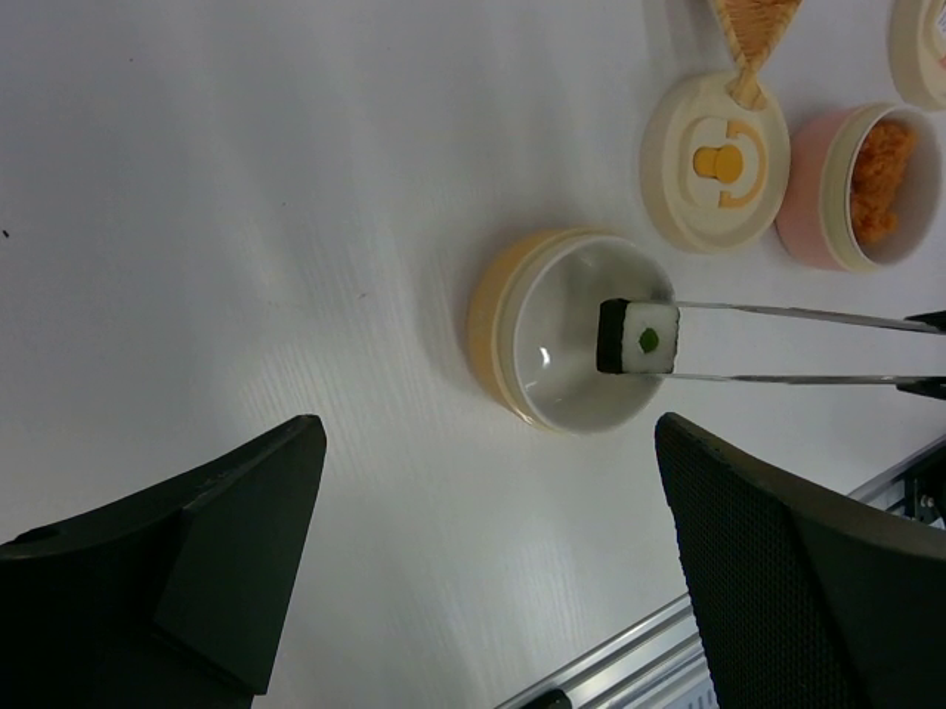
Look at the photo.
Prompt: lateral delta fingertips to the yellow knob
Response: right by 14.9 centimeters

Prompt: The yellow knob: still ahead of the fingertips after they advance 20 centimeters in the direction they face? Answer yes or no.
Response: yes

